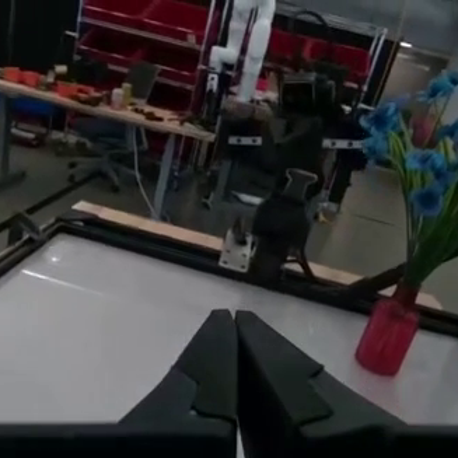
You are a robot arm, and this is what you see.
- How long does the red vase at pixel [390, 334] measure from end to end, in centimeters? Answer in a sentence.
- Taking its longest dimension, the red vase at pixel [390, 334] measures about 12.5cm.
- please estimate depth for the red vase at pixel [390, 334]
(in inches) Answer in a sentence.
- The camera is separated from the red vase at pixel [390, 334] by 23.4in.
